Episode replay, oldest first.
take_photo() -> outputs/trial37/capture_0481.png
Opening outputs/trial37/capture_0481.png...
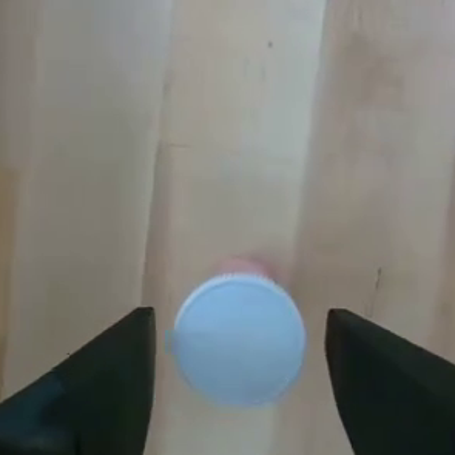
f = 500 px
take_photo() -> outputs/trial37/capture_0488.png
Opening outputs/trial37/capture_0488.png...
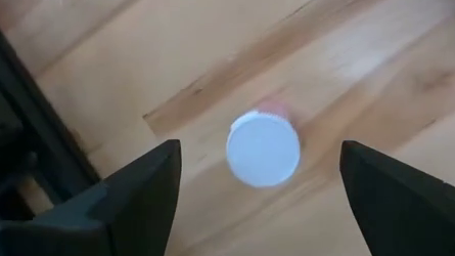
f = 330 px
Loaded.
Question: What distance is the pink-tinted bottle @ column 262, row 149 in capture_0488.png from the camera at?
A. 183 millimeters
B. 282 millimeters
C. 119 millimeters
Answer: C. 119 millimeters

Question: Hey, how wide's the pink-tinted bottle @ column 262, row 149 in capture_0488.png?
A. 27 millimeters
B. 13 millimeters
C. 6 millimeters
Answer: A. 27 millimeters

